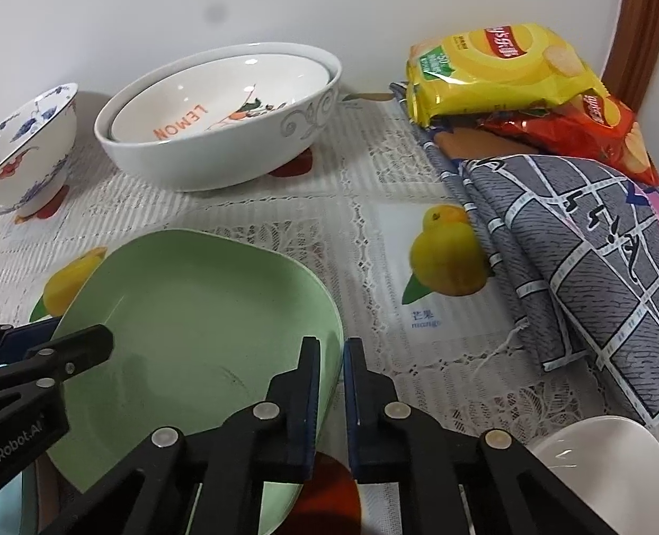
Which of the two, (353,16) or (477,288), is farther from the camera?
(353,16)

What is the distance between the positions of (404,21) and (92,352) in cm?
39.1

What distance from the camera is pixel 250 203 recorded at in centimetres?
21.4

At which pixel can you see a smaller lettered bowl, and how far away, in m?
(219, 106), 0.278 m

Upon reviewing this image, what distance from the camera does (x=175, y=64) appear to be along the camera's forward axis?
25.1 centimetres

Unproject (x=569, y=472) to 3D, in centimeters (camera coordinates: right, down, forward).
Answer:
(12.2, 10.5, 10.7)

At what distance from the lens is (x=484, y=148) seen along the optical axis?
24.8 centimetres

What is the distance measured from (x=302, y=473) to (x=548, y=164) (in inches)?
9.06

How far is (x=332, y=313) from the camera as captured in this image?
0.137 m

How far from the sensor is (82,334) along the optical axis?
119mm

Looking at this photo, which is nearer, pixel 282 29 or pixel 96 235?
pixel 96 235

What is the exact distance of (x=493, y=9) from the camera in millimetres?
252

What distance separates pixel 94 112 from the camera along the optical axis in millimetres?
285

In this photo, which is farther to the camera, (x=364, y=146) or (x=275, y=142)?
(x=364, y=146)

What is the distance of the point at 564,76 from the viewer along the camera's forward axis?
0.598ft

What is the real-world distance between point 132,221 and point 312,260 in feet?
0.469

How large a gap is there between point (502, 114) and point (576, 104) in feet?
0.284

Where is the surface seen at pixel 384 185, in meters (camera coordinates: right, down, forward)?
(0.040, -0.059, 0.229)
